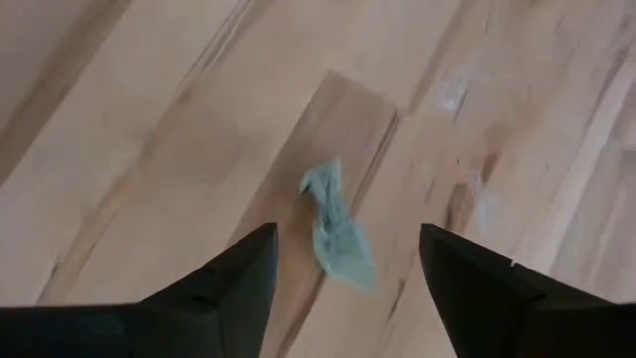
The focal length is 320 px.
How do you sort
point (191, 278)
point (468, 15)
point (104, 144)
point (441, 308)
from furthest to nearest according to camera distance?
point (468, 15), point (104, 144), point (441, 308), point (191, 278)

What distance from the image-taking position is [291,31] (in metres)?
0.145

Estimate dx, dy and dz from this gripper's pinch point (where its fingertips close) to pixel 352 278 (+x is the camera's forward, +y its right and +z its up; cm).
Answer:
(2.8, 0.3, -2.3)

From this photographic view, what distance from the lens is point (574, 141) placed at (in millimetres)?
154

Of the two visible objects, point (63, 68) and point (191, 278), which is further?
point (63, 68)

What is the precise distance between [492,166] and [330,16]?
102 millimetres

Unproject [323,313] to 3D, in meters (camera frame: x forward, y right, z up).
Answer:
(0.135, 0.001, -0.056)

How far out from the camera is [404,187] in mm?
143

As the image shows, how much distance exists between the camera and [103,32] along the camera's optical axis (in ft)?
0.450

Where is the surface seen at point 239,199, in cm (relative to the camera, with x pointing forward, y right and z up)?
(13.6, -3.4, -0.8)

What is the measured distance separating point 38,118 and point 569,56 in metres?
0.244

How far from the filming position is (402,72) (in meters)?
0.149

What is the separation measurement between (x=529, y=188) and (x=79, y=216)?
0.642 ft

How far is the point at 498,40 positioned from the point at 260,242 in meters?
0.149

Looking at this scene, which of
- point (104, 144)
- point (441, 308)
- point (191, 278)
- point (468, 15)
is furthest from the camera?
point (468, 15)

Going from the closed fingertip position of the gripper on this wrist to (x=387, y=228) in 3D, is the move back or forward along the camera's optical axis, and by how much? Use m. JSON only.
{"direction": "forward", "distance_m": 0.032}

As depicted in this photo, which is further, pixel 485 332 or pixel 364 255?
pixel 364 255

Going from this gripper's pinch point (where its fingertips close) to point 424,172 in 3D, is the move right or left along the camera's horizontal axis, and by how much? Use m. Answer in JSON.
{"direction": "right", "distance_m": 0.036}

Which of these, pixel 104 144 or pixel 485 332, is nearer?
pixel 485 332

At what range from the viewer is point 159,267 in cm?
13.0

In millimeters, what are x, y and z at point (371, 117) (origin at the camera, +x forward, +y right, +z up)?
(145, 22, 28)

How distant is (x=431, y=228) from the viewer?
10.1 centimetres

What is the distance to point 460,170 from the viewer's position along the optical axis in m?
0.147

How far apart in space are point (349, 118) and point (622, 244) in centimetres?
14.2

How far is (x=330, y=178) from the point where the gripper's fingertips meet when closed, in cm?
3.6

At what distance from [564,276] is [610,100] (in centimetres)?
9.0

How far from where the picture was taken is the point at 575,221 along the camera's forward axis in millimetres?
150
